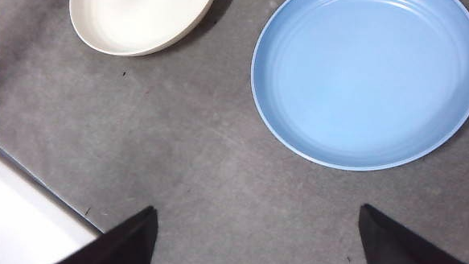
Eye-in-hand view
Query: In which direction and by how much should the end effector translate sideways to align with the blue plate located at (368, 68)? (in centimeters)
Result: Something like 10.4cm right.
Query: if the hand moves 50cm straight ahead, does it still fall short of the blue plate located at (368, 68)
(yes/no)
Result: No
